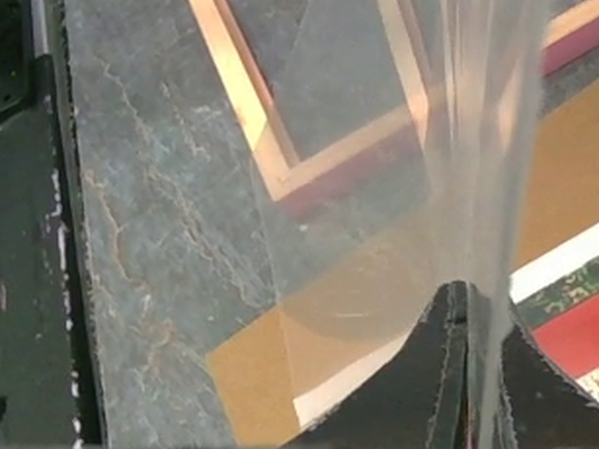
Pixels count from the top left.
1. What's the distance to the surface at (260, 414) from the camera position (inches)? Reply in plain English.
It's roughly 15.9 in from the lens.
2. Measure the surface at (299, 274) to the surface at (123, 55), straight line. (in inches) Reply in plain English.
Straight line: 10.0 in.
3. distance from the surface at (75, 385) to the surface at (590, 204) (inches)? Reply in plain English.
Looks like 10.9 in.
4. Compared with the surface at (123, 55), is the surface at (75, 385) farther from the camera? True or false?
False
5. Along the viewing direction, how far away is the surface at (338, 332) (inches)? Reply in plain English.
It's about 15.9 in away.
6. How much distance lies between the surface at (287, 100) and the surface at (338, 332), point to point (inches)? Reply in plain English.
6.4 in
